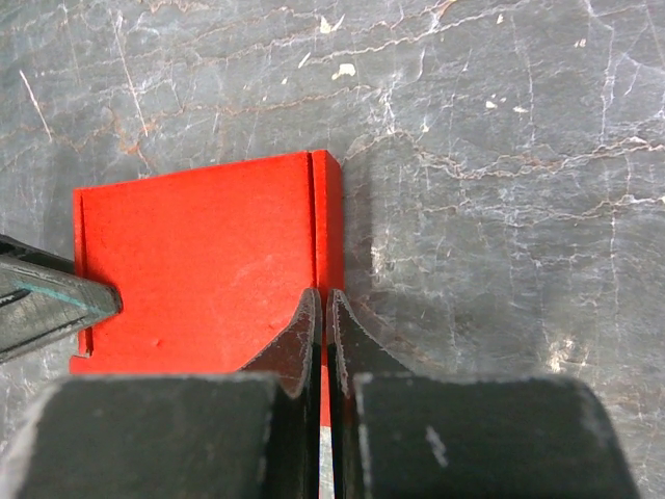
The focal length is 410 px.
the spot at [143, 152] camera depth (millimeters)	228
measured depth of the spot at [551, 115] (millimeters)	144
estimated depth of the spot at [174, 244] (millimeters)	176
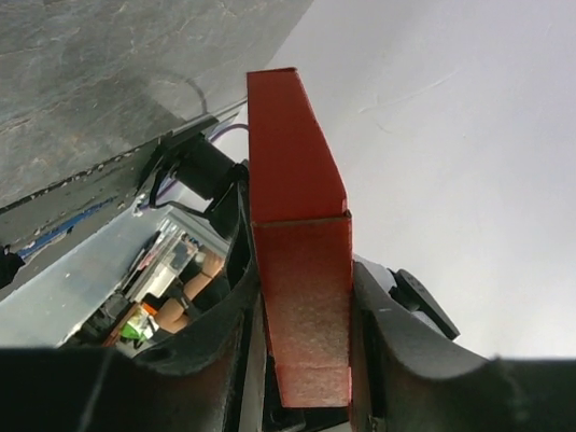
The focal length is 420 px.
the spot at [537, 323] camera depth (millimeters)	909
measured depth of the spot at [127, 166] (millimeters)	390
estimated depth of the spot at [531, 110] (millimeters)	733
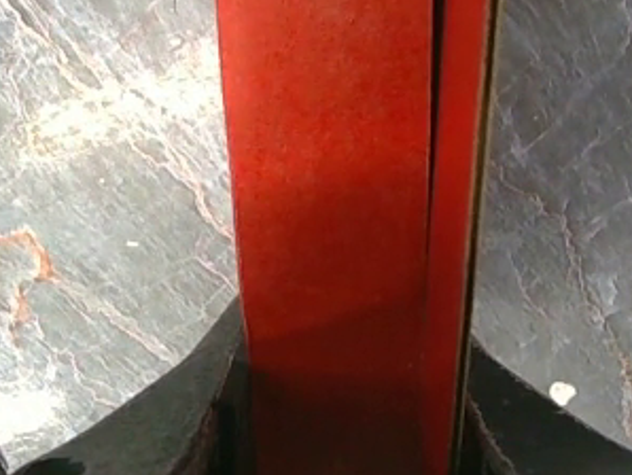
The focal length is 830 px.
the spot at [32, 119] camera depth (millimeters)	182
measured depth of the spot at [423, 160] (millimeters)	88
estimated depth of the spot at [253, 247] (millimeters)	96
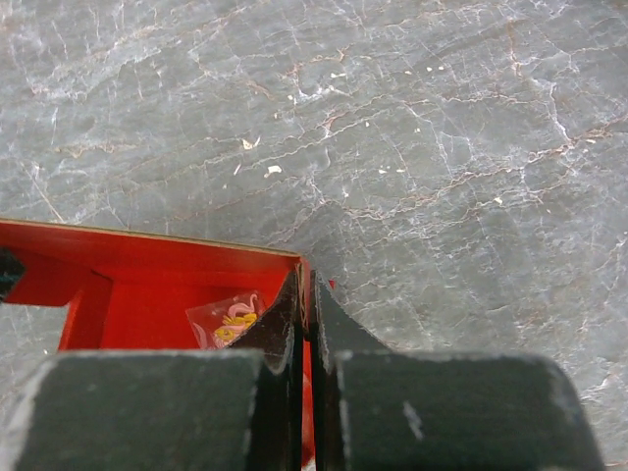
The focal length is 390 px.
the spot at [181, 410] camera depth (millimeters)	32
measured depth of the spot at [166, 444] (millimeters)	30
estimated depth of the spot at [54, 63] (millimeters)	277
